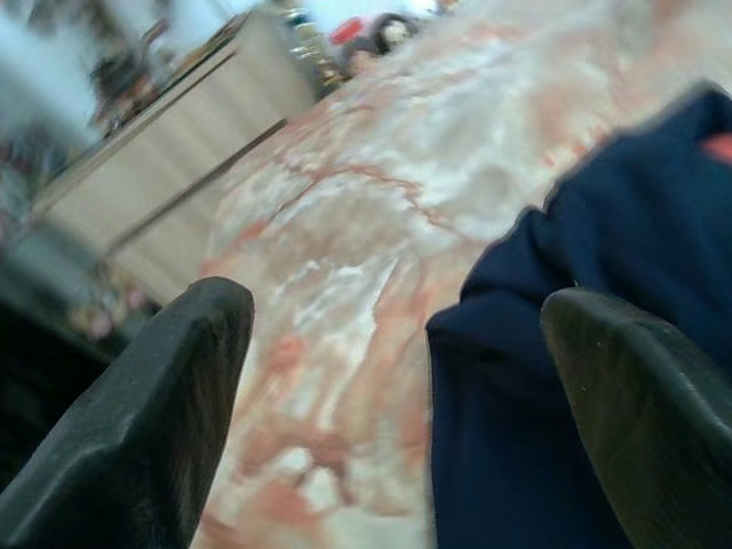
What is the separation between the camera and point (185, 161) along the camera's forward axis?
3.015ft

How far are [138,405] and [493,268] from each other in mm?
177

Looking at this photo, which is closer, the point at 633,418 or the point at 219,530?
the point at 633,418

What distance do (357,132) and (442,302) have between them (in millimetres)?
385

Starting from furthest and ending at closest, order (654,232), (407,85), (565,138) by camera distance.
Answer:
(407,85), (565,138), (654,232)

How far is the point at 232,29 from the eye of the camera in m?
1.043

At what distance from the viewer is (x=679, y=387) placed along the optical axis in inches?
2.46

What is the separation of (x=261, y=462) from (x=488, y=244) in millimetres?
204

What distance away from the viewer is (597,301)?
0.089 m

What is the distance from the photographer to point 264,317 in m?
0.413

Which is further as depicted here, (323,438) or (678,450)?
(323,438)

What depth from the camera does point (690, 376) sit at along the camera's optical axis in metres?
0.063

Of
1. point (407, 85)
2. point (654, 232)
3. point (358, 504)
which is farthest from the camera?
point (407, 85)

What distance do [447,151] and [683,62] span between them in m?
0.189

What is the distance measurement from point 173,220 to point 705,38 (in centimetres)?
93.6

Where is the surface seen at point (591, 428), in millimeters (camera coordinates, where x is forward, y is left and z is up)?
(84, -41, -28)

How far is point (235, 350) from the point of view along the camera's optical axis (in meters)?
0.092

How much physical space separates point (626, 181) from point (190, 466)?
18.2 centimetres

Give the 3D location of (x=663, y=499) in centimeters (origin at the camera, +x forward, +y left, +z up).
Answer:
(6.5, -4.2, -3.2)

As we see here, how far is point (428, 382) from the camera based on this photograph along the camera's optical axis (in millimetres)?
259

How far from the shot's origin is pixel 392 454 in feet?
0.785

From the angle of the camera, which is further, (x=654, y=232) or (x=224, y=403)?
(x=654, y=232)

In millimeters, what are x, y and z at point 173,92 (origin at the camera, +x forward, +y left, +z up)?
(848, 361, 340)
